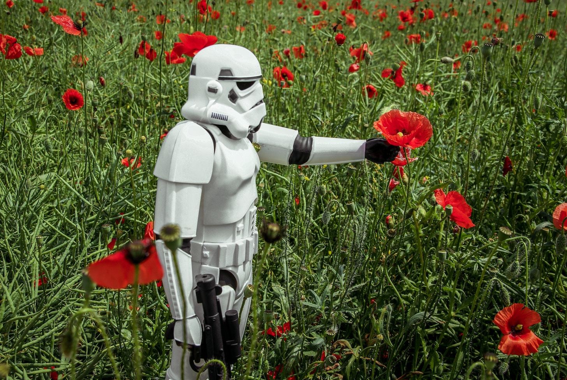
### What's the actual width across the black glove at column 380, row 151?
~3.6 cm

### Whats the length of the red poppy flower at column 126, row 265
~6.6 cm

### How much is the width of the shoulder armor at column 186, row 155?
~7.7 cm

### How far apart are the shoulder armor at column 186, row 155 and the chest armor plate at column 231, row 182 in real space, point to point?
~7.8 cm

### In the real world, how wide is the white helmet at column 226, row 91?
~10.8 cm

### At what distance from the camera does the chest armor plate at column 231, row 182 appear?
~104.8 cm

